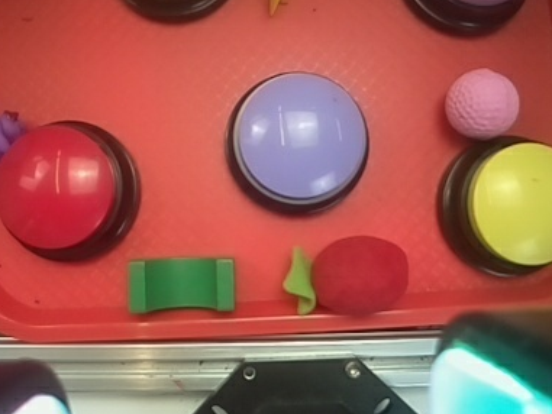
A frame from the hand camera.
**Question:** Need depth of the yellow button at <525, 201> from the camera. (Unit: centimeters) No need to be exact.
**Answer:** 30 cm

**Question:** Compute the depth of the surface at <116, 103> in camera coordinates. (Unit: centimeters) No need to be exact.
**Answer:** 33 cm

**Question:** How far away does the small light-pink dimpled ball at <484, 102> sit from the point where this was shot, in centimeters? No need to be exact.
**Answer:** 31 cm

**Question:** Let me know the depth of the lavender-blue button at <299, 138>. (Unit: centimeters) No need to be exact.
**Answer:** 30 cm

**Question:** Estimate, in the real 3D scene, the distance from the red tray at <180, 81> to the yellow button at <525, 201>. (Unit: centimeters) No need to be exact.
**Answer:** 24 cm

